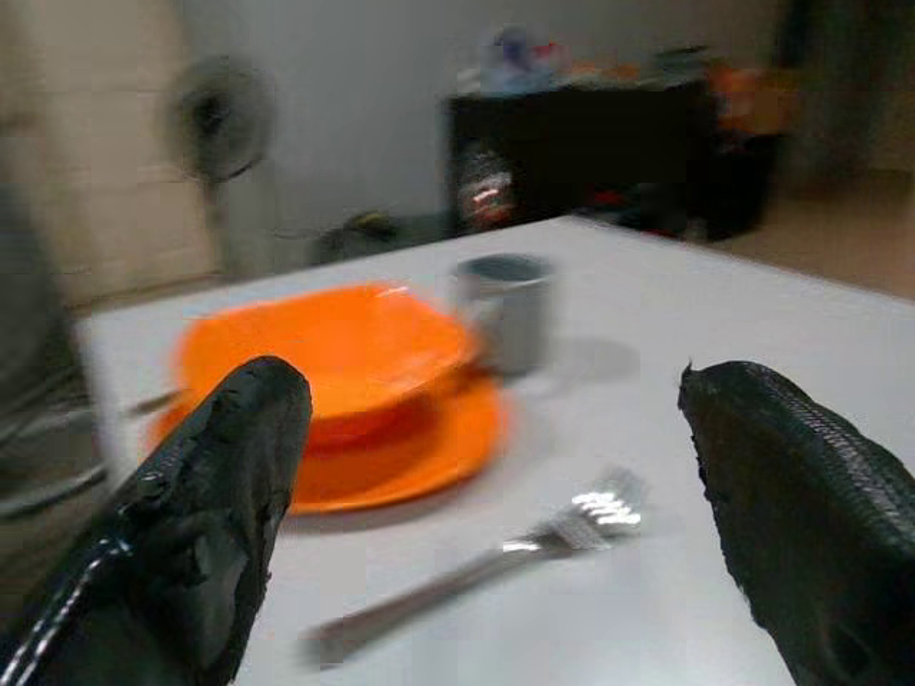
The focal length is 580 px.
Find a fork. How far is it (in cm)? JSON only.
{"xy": [486, 563], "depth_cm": 31.4}
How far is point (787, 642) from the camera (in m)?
0.07
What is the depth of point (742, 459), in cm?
8.2
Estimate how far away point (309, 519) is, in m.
0.35
